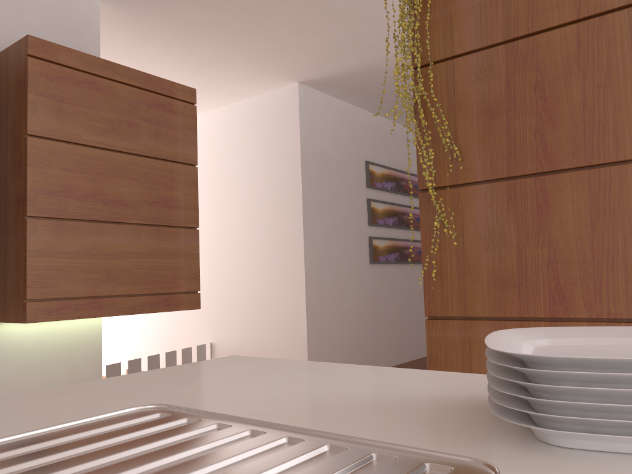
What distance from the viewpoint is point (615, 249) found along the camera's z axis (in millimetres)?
1398

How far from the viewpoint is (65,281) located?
2334 millimetres

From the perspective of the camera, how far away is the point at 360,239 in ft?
16.0

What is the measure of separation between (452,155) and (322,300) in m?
2.81

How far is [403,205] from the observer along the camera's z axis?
18.2ft

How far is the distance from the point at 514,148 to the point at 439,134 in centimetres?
24

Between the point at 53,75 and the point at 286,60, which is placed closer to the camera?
the point at 53,75

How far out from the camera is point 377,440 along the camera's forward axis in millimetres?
441

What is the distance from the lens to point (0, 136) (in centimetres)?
241

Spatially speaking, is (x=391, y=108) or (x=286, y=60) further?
(x=391, y=108)

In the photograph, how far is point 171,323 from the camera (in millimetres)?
5171

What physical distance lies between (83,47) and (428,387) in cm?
288

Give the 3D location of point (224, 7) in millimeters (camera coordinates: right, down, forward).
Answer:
(-519, -1308, 3122)

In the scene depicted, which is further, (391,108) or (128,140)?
(391,108)

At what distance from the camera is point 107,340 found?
19.1 feet

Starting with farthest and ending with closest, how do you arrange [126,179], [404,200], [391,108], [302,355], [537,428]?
[404,200] → [391,108] → [302,355] → [126,179] → [537,428]

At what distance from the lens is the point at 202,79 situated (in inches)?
165

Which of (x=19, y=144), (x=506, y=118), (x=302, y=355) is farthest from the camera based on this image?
(x=302, y=355)

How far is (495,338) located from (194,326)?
15.4 ft

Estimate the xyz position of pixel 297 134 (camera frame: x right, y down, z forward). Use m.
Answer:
(-0.15, -0.81, 4.32)

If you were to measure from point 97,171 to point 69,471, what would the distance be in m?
2.28

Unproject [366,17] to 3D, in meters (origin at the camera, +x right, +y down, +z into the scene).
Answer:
(0.30, -1.32, 3.30)

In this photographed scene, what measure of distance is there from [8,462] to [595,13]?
1.61m
